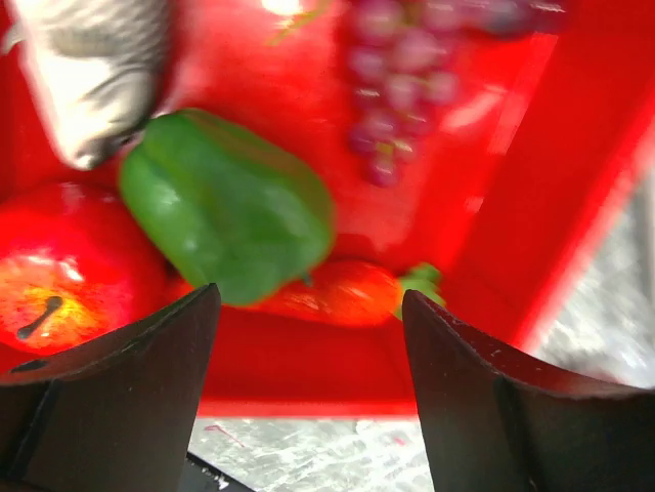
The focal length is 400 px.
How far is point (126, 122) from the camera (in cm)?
16.2
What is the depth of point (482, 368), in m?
0.076
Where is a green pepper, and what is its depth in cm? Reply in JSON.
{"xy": [237, 212], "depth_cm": 16.0}
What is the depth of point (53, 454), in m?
0.063
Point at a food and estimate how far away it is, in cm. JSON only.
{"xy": [83, 274], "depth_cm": 15.6}
